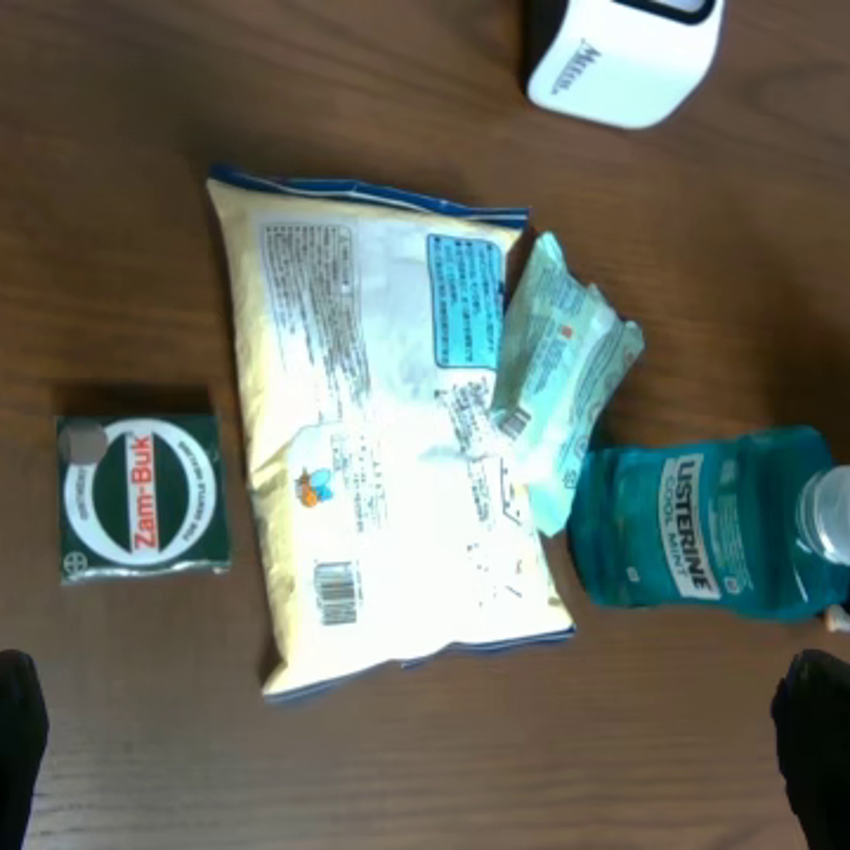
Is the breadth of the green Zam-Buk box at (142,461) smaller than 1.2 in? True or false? False
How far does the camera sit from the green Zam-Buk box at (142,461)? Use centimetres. 29.3 cm
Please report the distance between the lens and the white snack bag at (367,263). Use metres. 0.295 m
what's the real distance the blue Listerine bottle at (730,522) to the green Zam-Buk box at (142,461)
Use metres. 0.224 m
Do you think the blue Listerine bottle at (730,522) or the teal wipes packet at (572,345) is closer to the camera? The blue Listerine bottle
